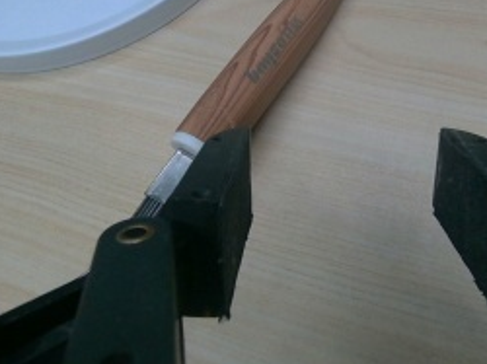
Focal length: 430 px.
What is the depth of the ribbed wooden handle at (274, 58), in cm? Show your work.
Physical size ≈ 2.2 cm
Opposite edges: (250, 39), (292, 73)
Size in pixels = √((292 − 250)² + (73 − 39)²) = 54 px
Depth = focal length × physical size ÷ size in pixels = 430 × 2.2 ÷ 54 = 17.5 cm
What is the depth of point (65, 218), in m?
0.165
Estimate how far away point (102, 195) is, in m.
0.168
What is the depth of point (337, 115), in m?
0.174
